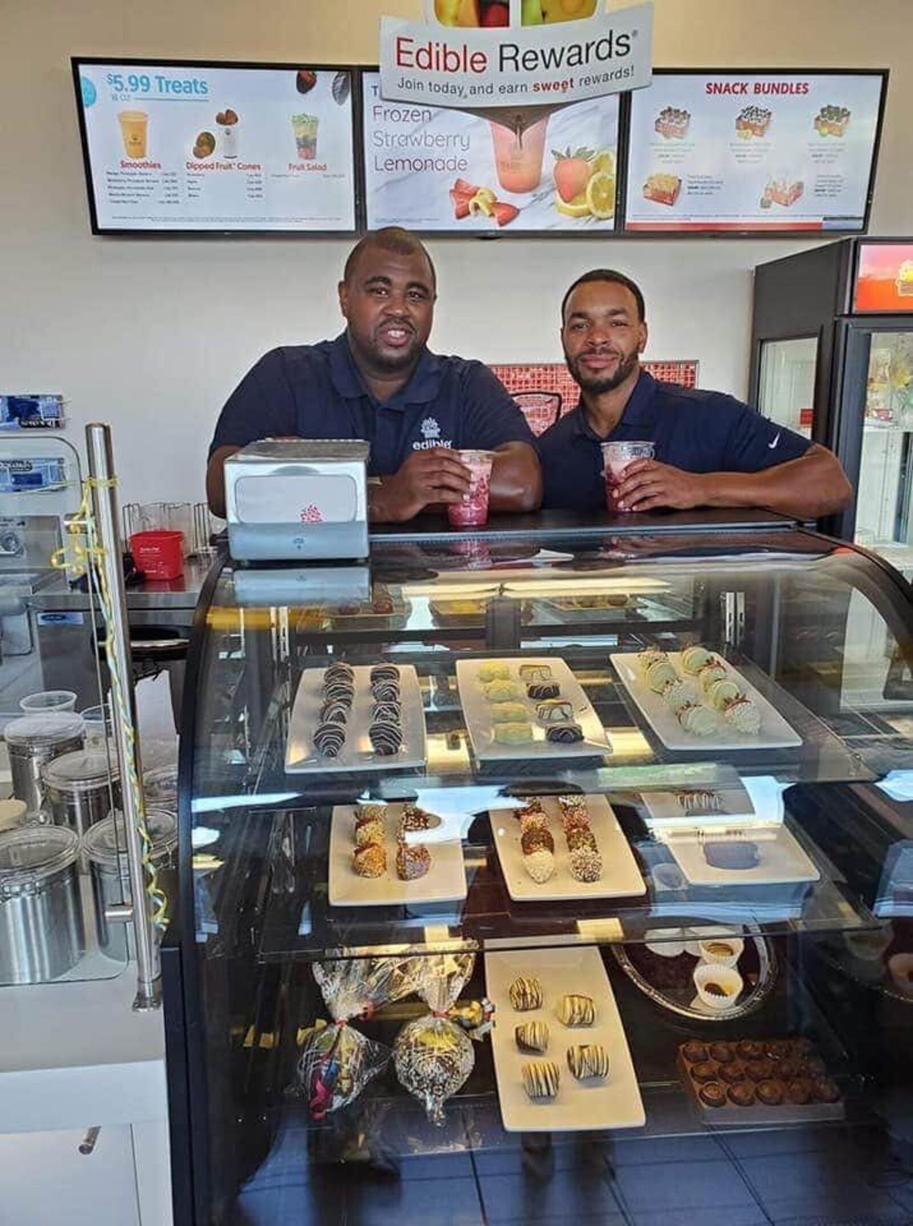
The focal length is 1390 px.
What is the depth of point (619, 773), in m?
1.828
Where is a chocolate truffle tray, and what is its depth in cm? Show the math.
Pixel: (700, 700)
Edges: (609, 658), (800, 744)
Span in pixels = sqrt((800 - 609)**2 + (744 - 658)**2) = 209 px
Actual span ~ 29.3 cm
Depth = focal length * actual span / span in pixels = 1390 * 29.3 / 209 = 194.9 cm
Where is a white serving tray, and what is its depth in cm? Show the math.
Pixel: (603, 1031)
Edges: (529, 950), (591, 1129)
Span in pixels = sqrt((591 - 529)**2 + (1129 - 950)**2) = 189 px
Actual span ~ 29.3 cm
Depth = focal length * actual span / span in pixels = 1390 * 29.3 / 189 = 215.5 cm
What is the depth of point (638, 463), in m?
2.299
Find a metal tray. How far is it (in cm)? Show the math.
Pixel: (702, 1014)
Edges: (635, 986), (776, 979)
Span in pixels = sqrt((776 - 635)**2 + (986 - 979)**2) = 141 px
Actual span ~ 23.0 cm
Depth = focal length * actual span / span in pixels = 1390 * 23.0 / 141 = 226.7 cm
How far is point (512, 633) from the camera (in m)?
2.107
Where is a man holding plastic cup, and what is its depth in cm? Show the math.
Pixel: (390, 399)
Edges: (272, 350), (540, 487)
Span in pixels = sqrt((540 - 272)**2 + (487 - 350)**2) = 301 px
Actual span ~ 63.2 cm
Depth = focal length * actual span / span in pixels = 1390 * 63.2 / 301 = 291.9 cm
